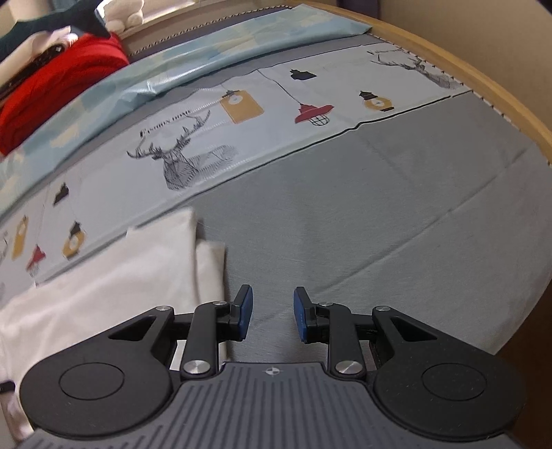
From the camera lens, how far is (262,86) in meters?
0.506

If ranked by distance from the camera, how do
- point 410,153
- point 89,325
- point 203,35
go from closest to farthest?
point 89,325 < point 410,153 < point 203,35

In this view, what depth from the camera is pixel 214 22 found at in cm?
96.8

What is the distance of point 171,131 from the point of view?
0.470 m

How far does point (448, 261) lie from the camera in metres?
0.258

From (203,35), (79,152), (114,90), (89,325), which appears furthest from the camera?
(203,35)

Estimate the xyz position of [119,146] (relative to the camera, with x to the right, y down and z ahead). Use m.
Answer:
(-0.348, -0.195, 0.487)

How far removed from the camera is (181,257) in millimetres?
312

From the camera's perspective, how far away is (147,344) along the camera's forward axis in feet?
0.212

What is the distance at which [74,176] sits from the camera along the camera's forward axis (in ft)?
1.561

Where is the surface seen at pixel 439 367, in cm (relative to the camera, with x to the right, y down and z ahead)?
(4.3, 3.5, 5.1)

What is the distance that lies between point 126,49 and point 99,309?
4.248ft

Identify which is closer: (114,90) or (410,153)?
(410,153)

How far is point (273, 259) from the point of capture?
11.68 inches

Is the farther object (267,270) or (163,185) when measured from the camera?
(163,185)

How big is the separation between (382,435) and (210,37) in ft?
3.246

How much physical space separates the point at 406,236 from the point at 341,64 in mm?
490

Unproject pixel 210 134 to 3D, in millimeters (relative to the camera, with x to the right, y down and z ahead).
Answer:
(-114, -179, 439)

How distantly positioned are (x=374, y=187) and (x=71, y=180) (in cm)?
63.4

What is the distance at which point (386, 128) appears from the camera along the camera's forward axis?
0.386 meters

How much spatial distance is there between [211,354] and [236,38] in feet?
3.030

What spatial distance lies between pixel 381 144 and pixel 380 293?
0.780ft

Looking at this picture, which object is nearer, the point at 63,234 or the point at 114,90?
the point at 63,234
